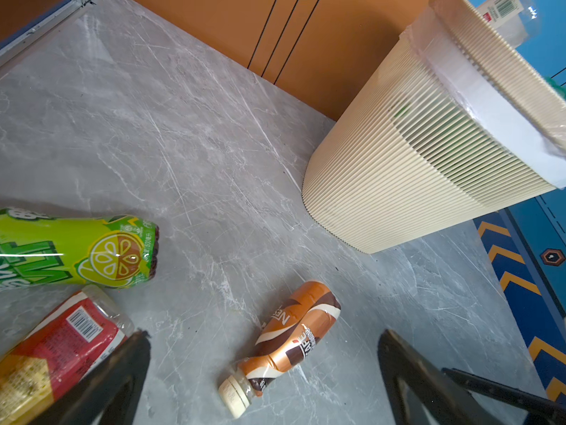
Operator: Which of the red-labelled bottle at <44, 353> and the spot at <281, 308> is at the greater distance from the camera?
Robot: spot at <281, 308>
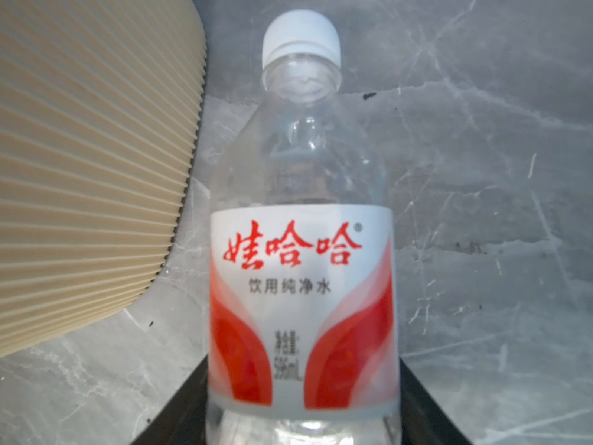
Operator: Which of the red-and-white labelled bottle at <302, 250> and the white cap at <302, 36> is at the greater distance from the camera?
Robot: white cap
